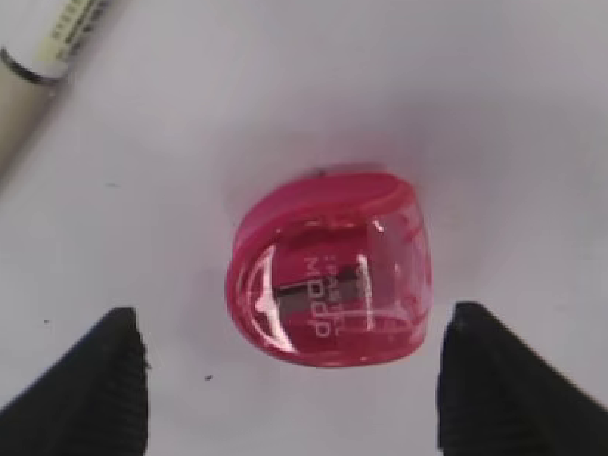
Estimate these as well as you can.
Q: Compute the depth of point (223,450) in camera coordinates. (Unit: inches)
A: 7.1 inches.
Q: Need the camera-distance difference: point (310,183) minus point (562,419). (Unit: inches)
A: 2.3 inches.
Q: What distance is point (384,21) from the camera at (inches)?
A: 5.4 inches.
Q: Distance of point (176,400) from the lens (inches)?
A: 6.8 inches.
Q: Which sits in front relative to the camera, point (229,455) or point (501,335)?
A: Point (501,335).
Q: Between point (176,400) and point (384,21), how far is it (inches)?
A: 3.9 inches.
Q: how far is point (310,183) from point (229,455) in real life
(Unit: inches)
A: 3.0 inches.
